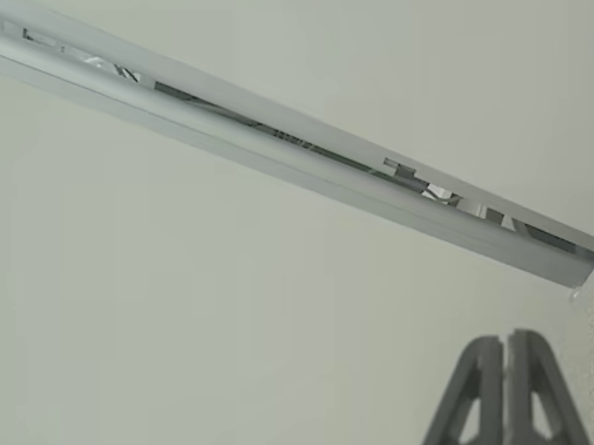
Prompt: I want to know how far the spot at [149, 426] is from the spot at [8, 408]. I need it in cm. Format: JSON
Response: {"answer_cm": 15.0}

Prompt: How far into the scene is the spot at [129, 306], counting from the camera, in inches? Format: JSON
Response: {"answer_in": 30.0}

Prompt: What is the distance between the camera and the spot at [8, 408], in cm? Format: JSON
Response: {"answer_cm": 86.6}

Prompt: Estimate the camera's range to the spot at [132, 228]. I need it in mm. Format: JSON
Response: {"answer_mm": 709}

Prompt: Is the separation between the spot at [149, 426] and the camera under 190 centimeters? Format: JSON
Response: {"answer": true}

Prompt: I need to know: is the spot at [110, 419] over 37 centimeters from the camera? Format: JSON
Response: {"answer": true}

